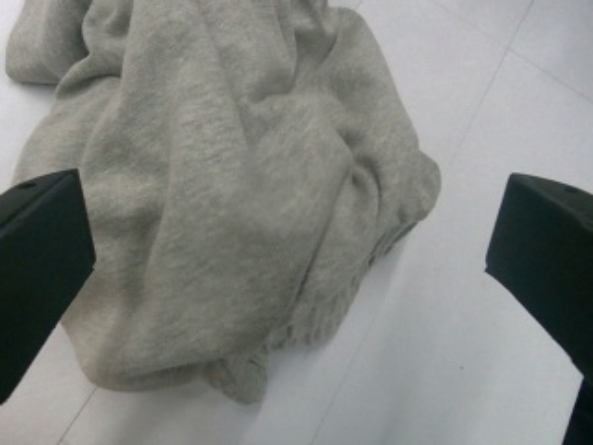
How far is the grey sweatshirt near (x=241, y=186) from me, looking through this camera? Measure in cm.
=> Approx. 10.7 cm.
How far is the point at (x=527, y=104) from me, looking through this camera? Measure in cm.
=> Approx. 25.1 cm.
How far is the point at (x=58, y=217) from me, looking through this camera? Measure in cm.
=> Approx. 7.2 cm.
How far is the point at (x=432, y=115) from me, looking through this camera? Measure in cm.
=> Approx. 23.4 cm.
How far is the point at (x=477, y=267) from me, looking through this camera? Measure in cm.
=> Approx. 21.7 cm.
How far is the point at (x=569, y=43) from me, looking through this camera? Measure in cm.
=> Approx. 27.1 cm.
